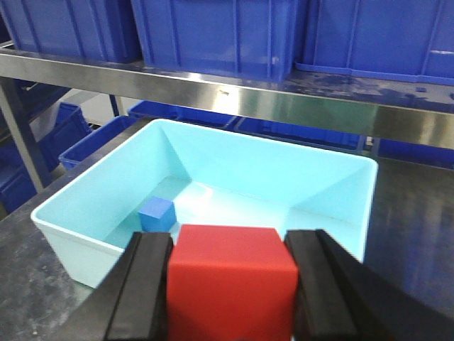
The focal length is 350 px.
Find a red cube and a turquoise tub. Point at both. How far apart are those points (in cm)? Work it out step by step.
Red cube: pixel (230, 266), depth: about 9.2 cm
Turquoise tub: pixel (64, 214), depth: about 40.3 cm
Gap across the image: about 18.9 cm
Depth gap = 40.3 - 9.2 = 31.1 cm
Total distance = sqrt(gap across the image^2 + depth gap^2) = sqrt(18.9^2 + 31.1^2) = 36.4 cm
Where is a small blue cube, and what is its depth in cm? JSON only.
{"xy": [157, 214], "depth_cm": 44.9}
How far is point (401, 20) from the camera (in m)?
0.638
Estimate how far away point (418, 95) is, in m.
0.598
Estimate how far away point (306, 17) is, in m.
0.696
